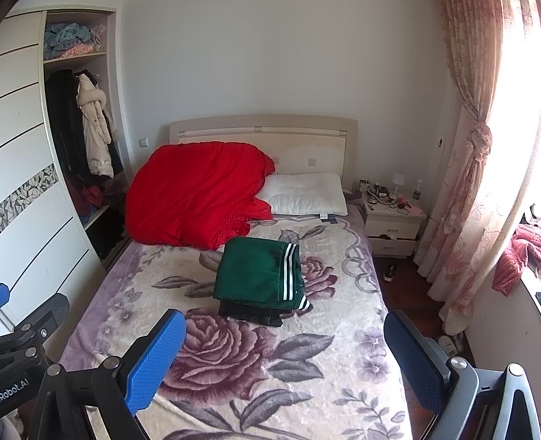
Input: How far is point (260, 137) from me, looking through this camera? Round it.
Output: Close to 1.5 metres.
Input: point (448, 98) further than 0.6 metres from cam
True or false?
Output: True.
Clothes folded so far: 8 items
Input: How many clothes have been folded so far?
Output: 8 items
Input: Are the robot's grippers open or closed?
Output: Both grippers are open.
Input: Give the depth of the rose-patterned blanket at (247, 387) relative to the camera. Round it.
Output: I'd estimate 0.6 metres.
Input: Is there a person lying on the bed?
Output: No, nobody is there.
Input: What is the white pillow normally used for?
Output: It is used to rest your head on while lying in bed.
